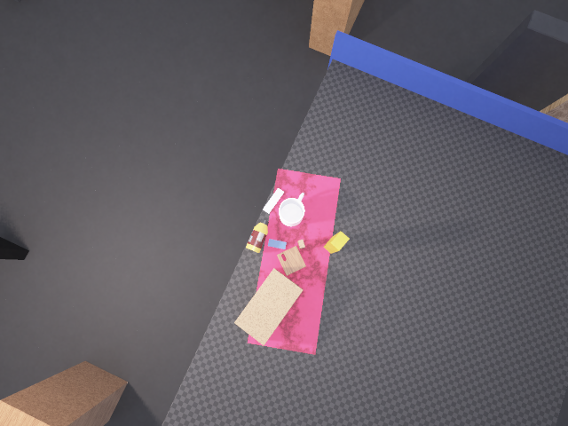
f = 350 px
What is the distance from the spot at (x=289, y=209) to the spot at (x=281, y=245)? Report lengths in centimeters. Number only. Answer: 13.0
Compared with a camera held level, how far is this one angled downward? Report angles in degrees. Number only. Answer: 81
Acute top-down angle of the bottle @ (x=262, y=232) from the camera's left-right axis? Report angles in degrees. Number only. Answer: 68
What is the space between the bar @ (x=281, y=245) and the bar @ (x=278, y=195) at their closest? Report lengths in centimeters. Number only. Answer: 8.7
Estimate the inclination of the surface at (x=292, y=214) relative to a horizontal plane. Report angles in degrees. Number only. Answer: 0
